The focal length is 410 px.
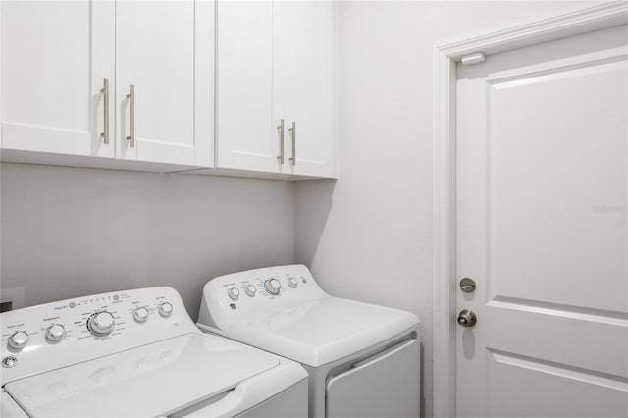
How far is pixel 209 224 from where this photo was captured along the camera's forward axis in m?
1.82

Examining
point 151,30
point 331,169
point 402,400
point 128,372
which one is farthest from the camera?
point 331,169

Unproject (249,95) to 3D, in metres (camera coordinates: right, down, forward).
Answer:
(-0.25, -0.43, 1.58)

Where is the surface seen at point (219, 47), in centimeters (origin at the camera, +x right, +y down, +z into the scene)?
(-34, -57, 147)

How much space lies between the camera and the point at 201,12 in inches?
55.8

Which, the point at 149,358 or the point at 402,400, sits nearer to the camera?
the point at 149,358

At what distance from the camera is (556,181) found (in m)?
1.49

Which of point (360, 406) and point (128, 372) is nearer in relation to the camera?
point (128, 372)

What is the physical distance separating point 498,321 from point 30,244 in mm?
1686

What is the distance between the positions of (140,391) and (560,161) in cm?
151

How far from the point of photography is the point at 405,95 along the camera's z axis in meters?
1.78

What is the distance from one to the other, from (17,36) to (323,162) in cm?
120

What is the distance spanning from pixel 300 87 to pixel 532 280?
1.20 m

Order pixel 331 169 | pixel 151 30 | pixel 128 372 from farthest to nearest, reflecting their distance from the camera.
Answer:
pixel 331 169 > pixel 151 30 > pixel 128 372

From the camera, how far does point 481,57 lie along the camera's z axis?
162 centimetres

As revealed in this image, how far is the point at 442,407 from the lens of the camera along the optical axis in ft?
5.54

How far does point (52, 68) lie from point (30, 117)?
0.47ft

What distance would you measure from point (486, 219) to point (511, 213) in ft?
0.31

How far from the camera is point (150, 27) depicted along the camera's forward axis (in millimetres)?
1276

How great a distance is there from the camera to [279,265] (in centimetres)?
212

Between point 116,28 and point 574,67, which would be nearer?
point 116,28

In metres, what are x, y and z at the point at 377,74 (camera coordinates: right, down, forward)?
(0.29, -0.61, 1.87)

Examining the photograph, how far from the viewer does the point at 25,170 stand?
4.29 feet
